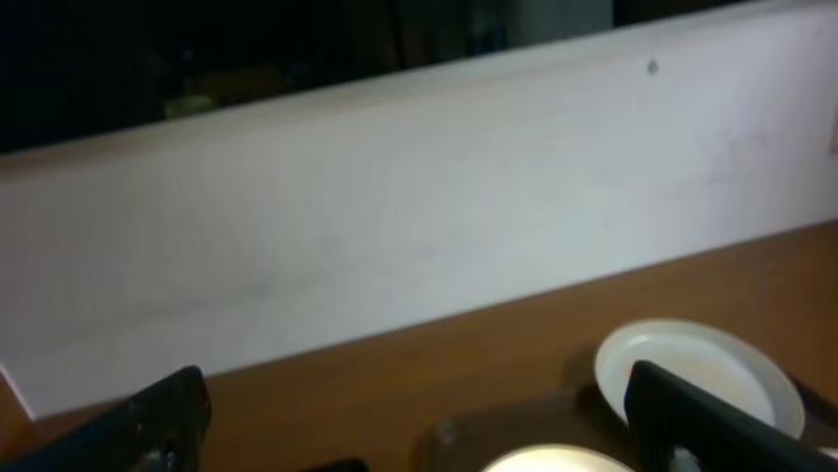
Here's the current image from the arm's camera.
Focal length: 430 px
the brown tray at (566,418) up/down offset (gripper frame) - down by 320 millimetres
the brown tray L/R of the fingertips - right
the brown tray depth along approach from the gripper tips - 266 millimetres
